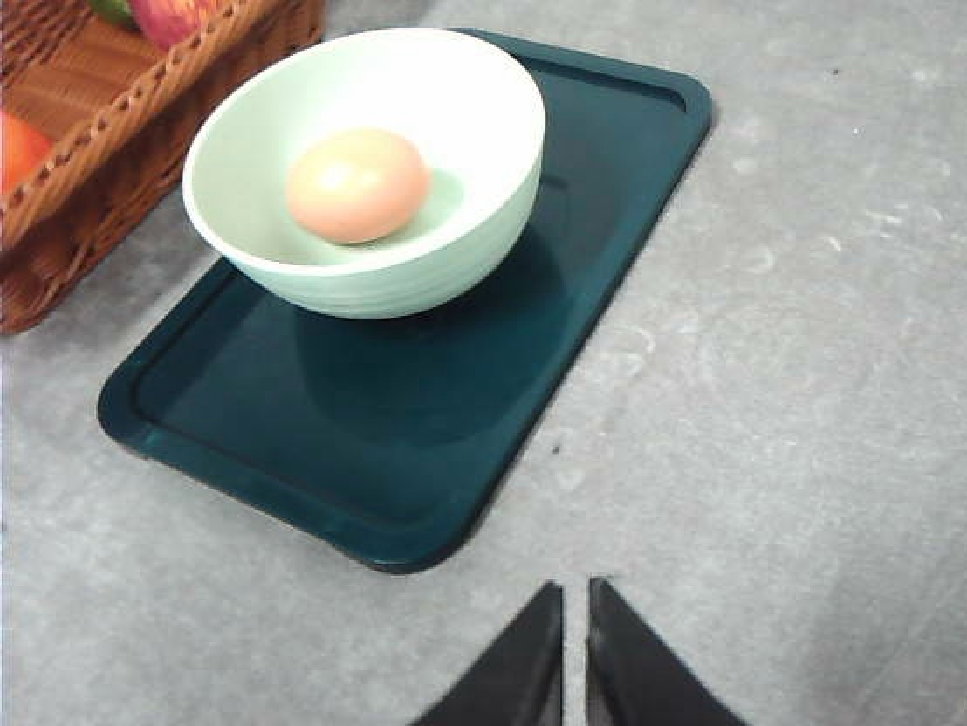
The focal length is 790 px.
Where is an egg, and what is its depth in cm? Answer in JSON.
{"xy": [358, 184], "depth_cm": 30.9}
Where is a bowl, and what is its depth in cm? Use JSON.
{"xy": [444, 88], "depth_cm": 32.7}
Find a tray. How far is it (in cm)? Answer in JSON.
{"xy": [374, 435], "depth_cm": 29.1}
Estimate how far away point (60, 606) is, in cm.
27.1
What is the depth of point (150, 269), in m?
0.35
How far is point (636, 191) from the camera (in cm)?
34.5
